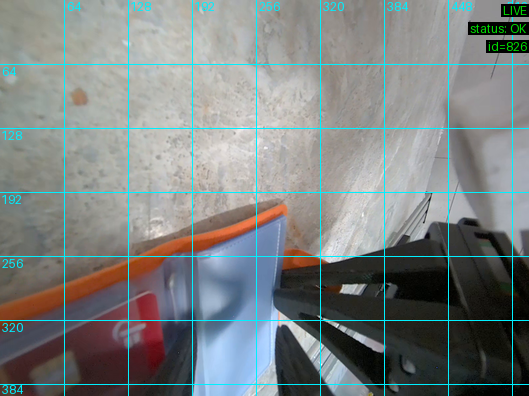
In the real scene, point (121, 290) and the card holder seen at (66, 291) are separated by 0.014 m, point to point.
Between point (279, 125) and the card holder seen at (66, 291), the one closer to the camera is the card holder seen at (66, 291).
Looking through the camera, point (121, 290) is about 0.061 m away.
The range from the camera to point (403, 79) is 0.252 m.
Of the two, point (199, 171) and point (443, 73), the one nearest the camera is point (199, 171).
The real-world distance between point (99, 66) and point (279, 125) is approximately 0.079 m.
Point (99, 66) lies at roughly 0.054 m from the camera.
